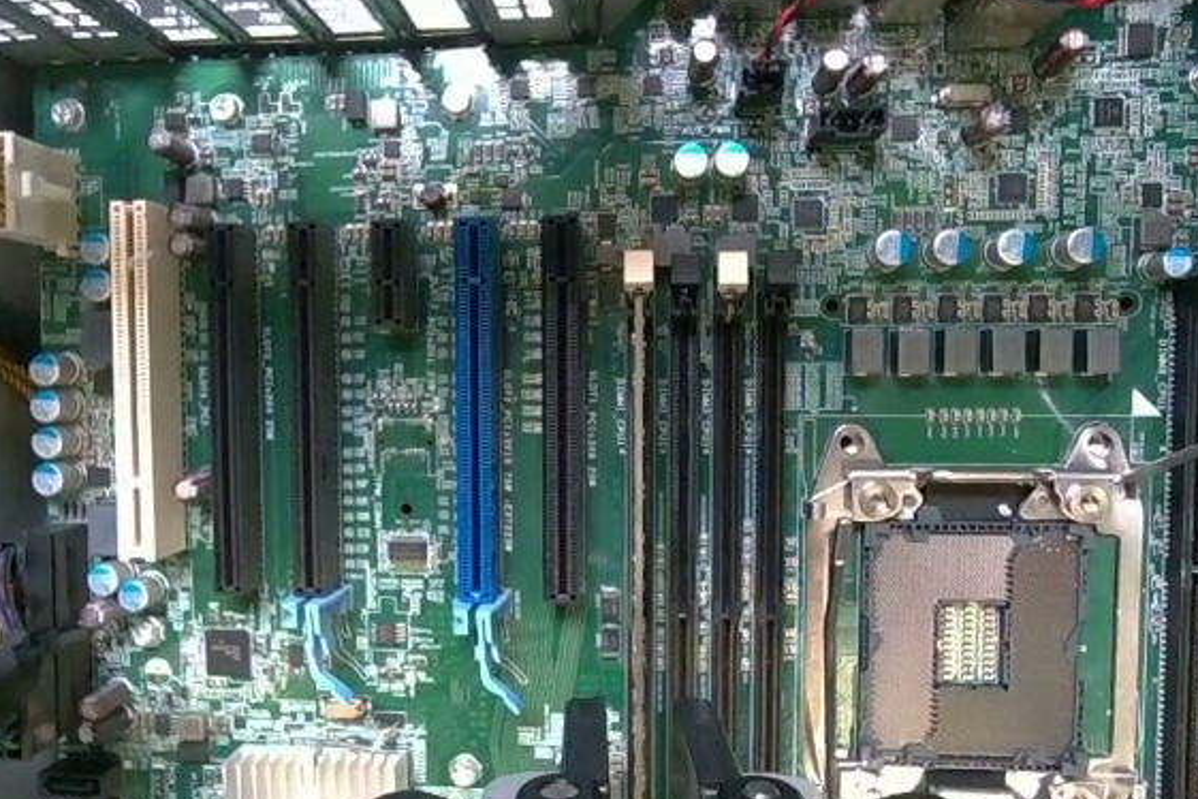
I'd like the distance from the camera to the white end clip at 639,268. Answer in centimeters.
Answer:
Approx. 18.2 centimeters.
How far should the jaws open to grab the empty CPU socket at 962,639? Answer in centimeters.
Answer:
Approx. 4.9 centimeters.
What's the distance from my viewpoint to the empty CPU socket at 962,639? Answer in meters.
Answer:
Approx. 0.197 meters.
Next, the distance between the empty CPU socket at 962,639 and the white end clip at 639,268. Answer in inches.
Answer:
Approx. 4.6 inches.
